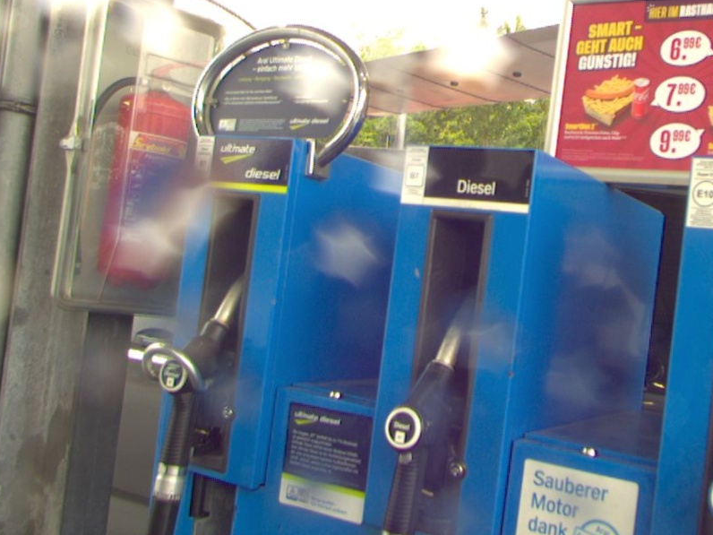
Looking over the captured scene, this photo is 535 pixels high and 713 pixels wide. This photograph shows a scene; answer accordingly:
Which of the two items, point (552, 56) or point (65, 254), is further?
point (65, 254)

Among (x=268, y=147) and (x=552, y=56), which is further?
(x=268, y=147)

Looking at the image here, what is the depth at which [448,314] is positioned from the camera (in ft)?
5.88

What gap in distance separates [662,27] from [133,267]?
1.10 meters

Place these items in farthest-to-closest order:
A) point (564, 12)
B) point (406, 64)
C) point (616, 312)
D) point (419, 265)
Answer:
1. point (406, 64)
2. point (419, 265)
3. point (616, 312)
4. point (564, 12)

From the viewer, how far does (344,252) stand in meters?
1.41

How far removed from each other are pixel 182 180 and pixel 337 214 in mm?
326

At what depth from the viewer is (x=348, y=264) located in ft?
4.92

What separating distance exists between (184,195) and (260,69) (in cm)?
41

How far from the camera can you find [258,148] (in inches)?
56.1

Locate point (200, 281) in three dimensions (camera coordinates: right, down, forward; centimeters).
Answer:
(-34, 3, 197)

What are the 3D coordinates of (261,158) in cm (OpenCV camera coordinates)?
(-15, -17, 142)

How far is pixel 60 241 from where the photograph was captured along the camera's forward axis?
179 cm

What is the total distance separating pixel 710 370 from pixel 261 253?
137 cm

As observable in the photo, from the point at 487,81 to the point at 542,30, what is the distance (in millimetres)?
13350

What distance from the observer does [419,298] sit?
5.70 feet

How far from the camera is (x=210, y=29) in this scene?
1.96 meters

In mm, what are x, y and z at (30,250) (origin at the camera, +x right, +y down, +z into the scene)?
(-730, -38, 2039)

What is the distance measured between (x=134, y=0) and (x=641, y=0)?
1063mm

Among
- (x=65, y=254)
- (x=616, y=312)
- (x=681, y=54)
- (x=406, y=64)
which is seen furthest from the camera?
(x=406, y=64)

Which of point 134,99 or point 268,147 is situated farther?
point 134,99

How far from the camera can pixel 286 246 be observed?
1407 mm

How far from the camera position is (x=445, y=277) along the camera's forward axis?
172 centimetres
